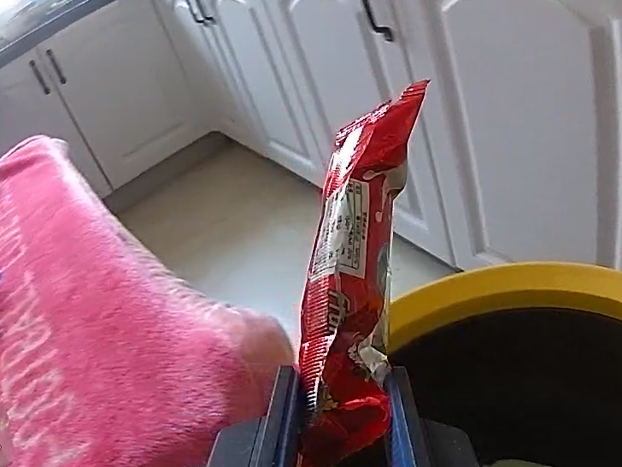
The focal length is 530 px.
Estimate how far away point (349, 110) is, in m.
0.926
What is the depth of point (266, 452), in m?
0.089
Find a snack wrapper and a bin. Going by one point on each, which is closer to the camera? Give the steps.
Snack wrapper: at (343, 363), depth ≈ 11.8 cm
Bin: at (571, 367), depth ≈ 30.3 cm
Compare the depths: 11.8 < 30.3
Closer to the camera: snack wrapper
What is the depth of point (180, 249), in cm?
145.4
